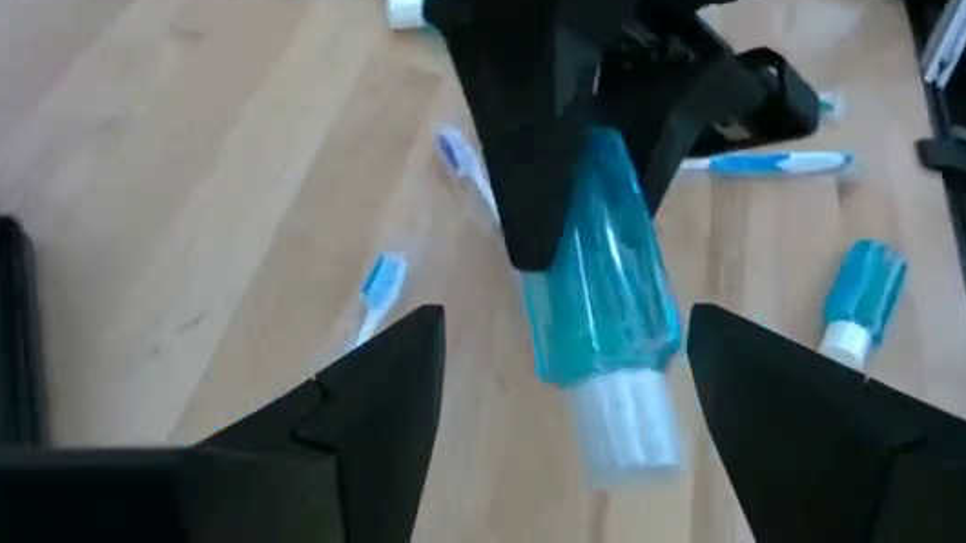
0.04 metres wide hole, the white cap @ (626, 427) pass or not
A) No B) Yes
B)
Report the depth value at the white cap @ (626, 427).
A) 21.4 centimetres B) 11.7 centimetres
B)
